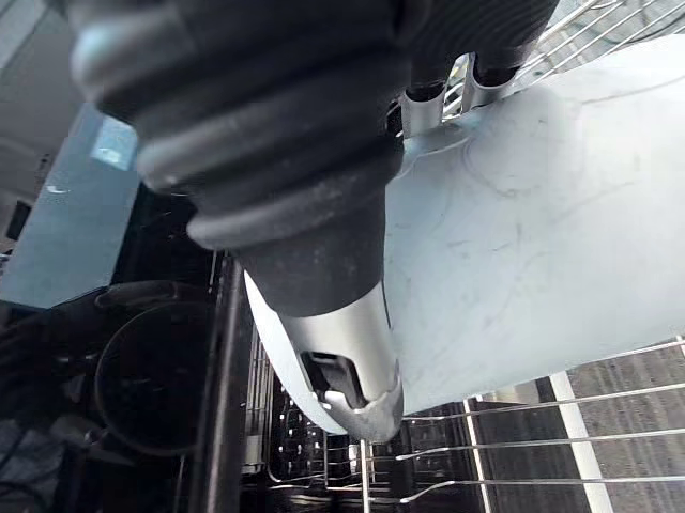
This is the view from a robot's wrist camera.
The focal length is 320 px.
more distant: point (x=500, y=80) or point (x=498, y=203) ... point (x=500, y=80)
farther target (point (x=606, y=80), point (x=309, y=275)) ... point (x=606, y=80)
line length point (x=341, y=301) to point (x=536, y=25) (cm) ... 7.5
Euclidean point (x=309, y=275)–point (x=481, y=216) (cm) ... 4.9
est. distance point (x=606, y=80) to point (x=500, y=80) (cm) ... 3.6
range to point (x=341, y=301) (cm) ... 6.4
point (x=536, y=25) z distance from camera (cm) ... 7.1
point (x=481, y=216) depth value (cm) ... 8.2
